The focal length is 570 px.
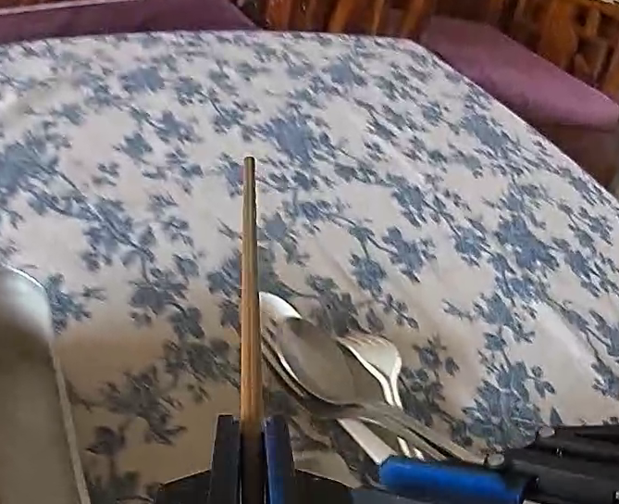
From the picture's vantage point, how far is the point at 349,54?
0.702 m

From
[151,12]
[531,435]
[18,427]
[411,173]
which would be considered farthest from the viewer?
[151,12]

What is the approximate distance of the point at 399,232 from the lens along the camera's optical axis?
1.336 feet

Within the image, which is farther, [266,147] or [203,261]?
[266,147]

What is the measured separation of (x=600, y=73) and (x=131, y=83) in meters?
1.239

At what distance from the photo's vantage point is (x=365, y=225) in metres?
0.404

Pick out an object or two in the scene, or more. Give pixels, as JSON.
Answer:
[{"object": "brown wooden chopstick", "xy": [248, 299]}]

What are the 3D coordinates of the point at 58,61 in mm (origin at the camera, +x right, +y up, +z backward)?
(-264, 209, -546)

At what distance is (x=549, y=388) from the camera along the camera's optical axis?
12.41 inches

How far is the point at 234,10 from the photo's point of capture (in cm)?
109.9

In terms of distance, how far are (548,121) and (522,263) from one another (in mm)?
795

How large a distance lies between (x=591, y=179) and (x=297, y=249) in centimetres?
38.5

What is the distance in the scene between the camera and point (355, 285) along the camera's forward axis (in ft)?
1.153

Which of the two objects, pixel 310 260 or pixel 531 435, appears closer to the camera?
pixel 531 435

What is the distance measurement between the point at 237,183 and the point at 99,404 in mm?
208

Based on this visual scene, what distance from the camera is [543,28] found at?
1399mm

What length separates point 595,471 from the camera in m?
0.182

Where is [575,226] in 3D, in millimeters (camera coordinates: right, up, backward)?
(242, 26, -477)
